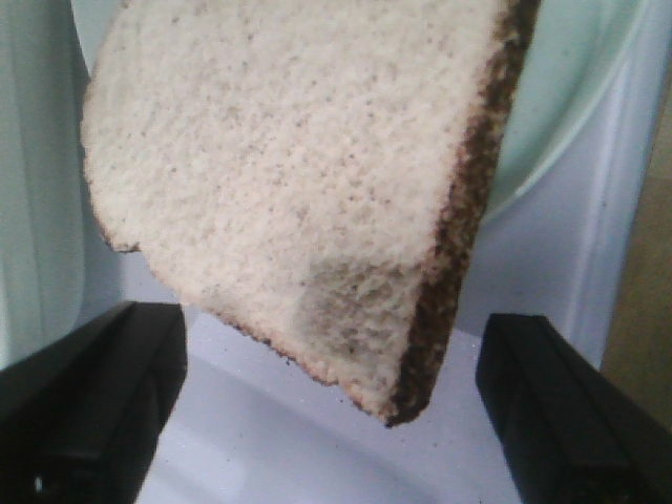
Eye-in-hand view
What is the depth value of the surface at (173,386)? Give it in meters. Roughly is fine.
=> 0.10
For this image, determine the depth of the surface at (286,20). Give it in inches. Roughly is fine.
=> 5
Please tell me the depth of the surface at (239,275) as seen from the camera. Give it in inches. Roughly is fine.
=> 6
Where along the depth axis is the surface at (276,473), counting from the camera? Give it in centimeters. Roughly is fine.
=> 22
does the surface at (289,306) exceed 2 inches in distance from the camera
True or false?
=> true
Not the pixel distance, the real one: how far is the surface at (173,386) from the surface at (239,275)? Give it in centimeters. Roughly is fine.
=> 5
